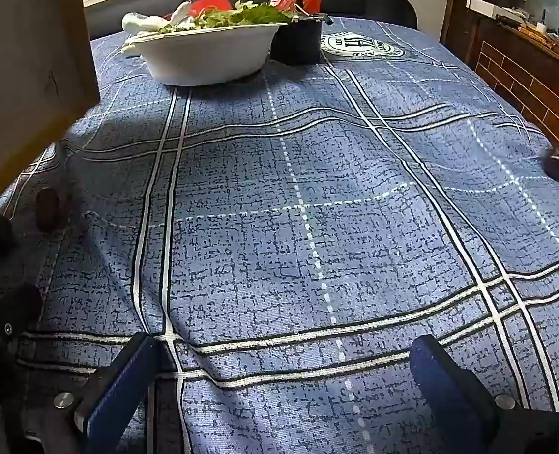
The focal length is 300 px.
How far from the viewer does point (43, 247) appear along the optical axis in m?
0.141

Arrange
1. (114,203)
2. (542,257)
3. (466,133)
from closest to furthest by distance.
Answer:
(542,257), (114,203), (466,133)

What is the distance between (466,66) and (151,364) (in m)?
0.489

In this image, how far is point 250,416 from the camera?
8.9 centimetres

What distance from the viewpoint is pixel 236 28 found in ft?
0.611

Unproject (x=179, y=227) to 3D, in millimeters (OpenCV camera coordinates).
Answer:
(-51, 0, 148)

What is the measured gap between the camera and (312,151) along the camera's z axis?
186mm

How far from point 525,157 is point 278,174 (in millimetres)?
189

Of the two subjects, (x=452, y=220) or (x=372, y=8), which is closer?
(x=452, y=220)

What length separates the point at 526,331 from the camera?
0.089 m

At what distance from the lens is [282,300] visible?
0.399 ft

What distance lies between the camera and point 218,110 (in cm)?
22.5

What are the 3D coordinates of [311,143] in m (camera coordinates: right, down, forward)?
(0.021, -0.055, 0.191)

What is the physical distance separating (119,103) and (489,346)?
1.096 ft

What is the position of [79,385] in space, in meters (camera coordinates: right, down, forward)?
(-0.085, 0.064, 0.093)

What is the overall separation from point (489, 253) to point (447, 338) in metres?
0.049

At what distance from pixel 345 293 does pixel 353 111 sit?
0.501 ft

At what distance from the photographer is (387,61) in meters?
0.302

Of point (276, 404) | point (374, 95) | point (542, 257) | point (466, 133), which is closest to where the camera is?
point (276, 404)

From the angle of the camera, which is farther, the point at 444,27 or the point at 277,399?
the point at 444,27

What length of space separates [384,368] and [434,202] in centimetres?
9.4

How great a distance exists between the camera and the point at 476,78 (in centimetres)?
29.6

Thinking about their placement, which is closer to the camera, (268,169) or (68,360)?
(68,360)
